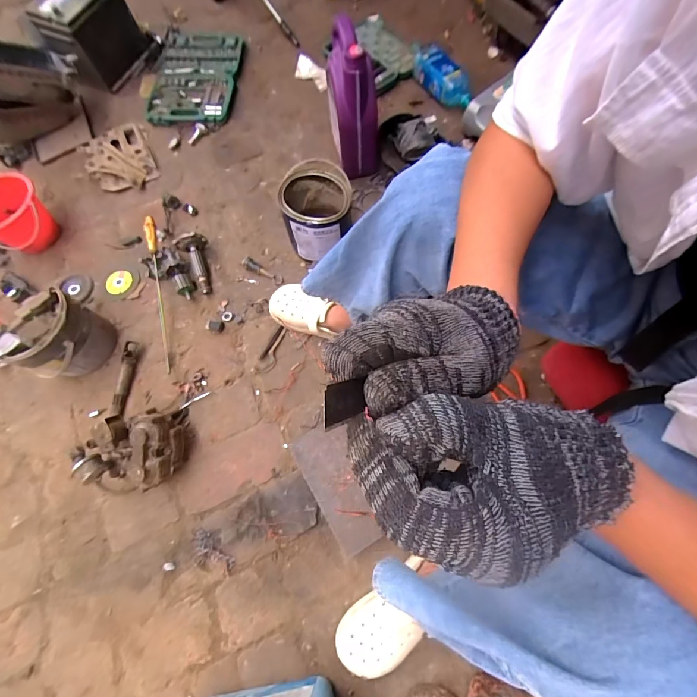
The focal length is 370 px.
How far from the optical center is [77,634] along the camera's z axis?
0.652 m

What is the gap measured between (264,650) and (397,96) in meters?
1.333

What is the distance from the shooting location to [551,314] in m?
0.466

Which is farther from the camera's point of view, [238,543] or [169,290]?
[169,290]

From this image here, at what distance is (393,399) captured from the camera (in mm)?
165

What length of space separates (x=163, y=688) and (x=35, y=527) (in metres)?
0.387

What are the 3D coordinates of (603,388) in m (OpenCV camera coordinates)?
(0.400, 0.063, 0.572)

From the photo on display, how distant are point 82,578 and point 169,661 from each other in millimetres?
223

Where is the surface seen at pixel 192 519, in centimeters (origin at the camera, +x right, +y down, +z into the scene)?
(-30.2, 33.2, 70.9)

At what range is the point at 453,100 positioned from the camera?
40.44 inches

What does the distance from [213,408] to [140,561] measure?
305 mm

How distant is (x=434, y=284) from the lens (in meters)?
0.444

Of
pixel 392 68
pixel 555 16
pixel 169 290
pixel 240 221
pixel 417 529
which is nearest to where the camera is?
pixel 417 529

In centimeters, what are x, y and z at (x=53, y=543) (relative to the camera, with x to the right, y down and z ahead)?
(-57.0, 37.7, 70.4)

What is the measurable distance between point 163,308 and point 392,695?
86.6 centimetres

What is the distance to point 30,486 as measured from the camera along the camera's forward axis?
73.9 cm

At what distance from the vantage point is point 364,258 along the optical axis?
51.1cm

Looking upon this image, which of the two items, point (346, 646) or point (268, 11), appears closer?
point (346, 646)

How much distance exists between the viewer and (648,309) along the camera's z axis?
42.8cm

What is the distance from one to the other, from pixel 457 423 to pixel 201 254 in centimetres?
88.2

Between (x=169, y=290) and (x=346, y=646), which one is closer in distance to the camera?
(x=346, y=646)

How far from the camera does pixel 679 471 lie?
326 mm

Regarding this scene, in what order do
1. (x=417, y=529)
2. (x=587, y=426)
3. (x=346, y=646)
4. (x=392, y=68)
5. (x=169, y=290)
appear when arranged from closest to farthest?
(x=417, y=529), (x=587, y=426), (x=346, y=646), (x=169, y=290), (x=392, y=68)
